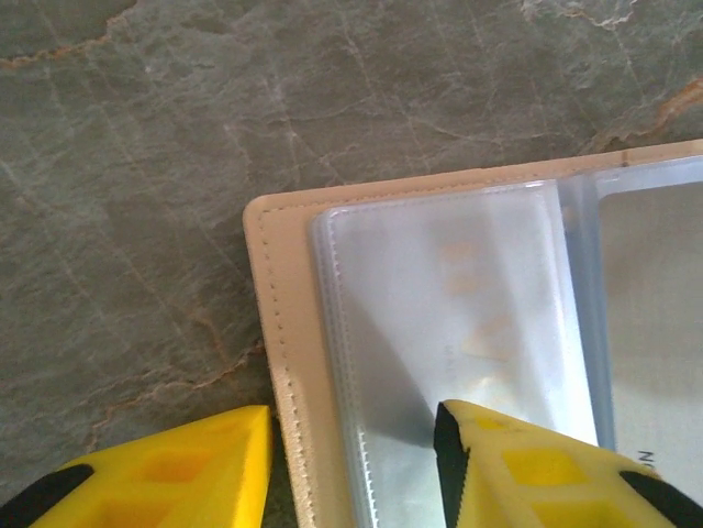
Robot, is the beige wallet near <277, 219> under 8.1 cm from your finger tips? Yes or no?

Yes.

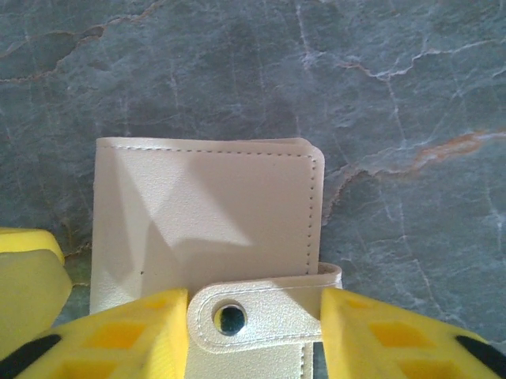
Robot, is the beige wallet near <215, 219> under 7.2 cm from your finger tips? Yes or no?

Yes.

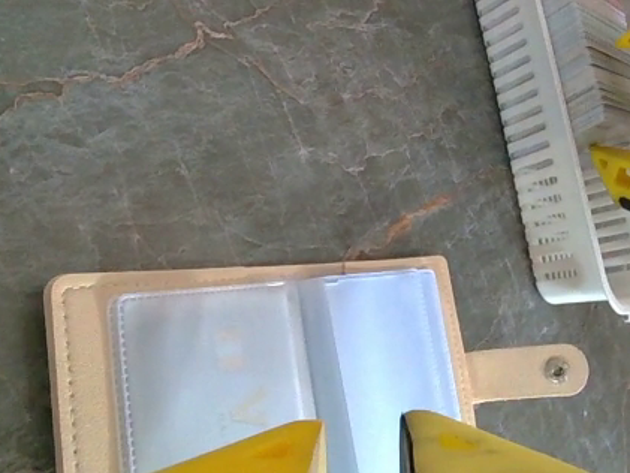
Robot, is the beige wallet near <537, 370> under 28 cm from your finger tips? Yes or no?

Yes.

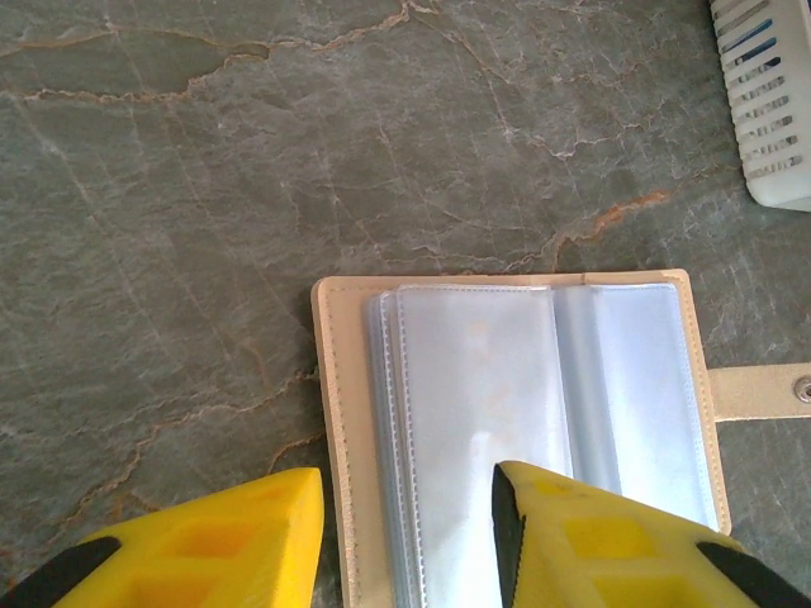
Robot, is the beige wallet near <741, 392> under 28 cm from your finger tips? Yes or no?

Yes.

